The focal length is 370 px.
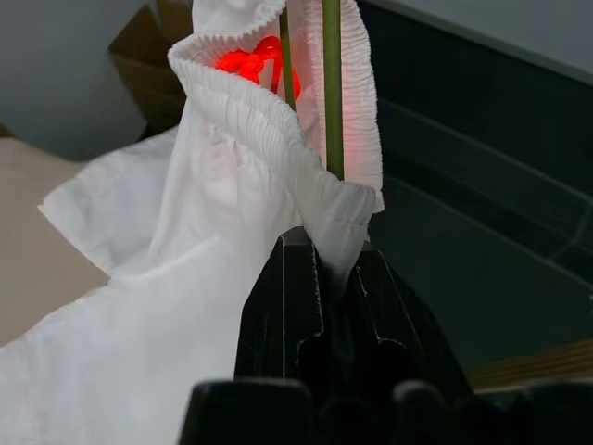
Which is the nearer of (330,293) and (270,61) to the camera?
(330,293)

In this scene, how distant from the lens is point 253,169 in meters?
0.131

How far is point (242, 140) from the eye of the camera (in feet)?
0.404

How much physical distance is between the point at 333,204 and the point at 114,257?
1.015ft

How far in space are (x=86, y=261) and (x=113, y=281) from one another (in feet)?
0.173

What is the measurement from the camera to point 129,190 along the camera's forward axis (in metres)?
0.367

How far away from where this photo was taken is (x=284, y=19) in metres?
0.129

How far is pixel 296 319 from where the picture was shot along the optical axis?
0.061 metres

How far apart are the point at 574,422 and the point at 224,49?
0.144 m

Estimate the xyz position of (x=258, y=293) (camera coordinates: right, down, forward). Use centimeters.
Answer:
(-0.6, 1.4, 6.7)

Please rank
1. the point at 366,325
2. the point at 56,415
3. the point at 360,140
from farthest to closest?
the point at 56,415 > the point at 360,140 > the point at 366,325

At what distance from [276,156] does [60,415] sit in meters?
0.272

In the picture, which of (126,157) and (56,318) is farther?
(126,157)

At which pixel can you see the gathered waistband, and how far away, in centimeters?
(251, 121), 11.0 centimeters

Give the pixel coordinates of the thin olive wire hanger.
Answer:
(331, 93)

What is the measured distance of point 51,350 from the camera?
0.913 ft

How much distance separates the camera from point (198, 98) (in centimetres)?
12.6

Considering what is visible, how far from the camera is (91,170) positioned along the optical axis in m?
0.389

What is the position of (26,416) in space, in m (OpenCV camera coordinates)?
(-0.189, 0.141, 0.258)
